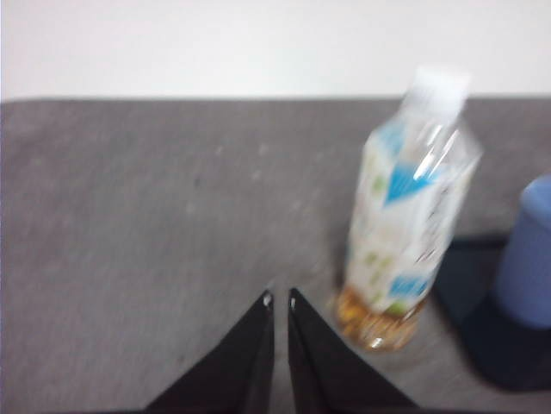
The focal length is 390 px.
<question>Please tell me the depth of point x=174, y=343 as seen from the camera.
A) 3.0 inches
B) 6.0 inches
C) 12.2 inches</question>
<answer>C)</answer>
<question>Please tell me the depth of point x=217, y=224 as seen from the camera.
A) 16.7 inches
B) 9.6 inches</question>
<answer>A)</answer>
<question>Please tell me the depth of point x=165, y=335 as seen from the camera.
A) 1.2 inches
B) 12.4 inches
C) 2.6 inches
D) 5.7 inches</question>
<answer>B)</answer>
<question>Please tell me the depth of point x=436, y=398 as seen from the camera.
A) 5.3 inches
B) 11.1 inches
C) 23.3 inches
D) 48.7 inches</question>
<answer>B)</answer>
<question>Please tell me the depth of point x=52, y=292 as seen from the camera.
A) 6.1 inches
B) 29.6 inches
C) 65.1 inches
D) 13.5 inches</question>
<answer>D)</answer>
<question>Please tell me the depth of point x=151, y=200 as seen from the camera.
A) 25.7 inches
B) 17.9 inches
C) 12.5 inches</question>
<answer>B)</answer>
